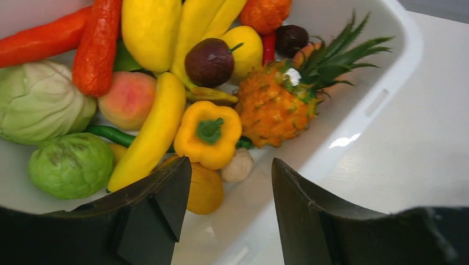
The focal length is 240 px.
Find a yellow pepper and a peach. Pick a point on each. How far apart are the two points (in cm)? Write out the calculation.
Yellow pepper: at (207, 132), depth ~ 25.1 cm
Peach: at (128, 99), depth ~ 26.6 cm
Offset across the image ~ 9.8 cm
Depth offset = 26.6 - 25.1 = 1.5 cm
Straight-line distance = sqrt(offset across the image**2 + depth offset**2) = sqrt(9.8**2 + 1.5**2) = 9.9 cm
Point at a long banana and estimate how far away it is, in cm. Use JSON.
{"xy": [152, 130], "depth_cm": 25.4}
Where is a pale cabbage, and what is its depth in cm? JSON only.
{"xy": [41, 102], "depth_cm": 23.0}
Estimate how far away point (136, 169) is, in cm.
25.9
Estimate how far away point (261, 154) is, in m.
0.339
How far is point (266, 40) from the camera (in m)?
0.345
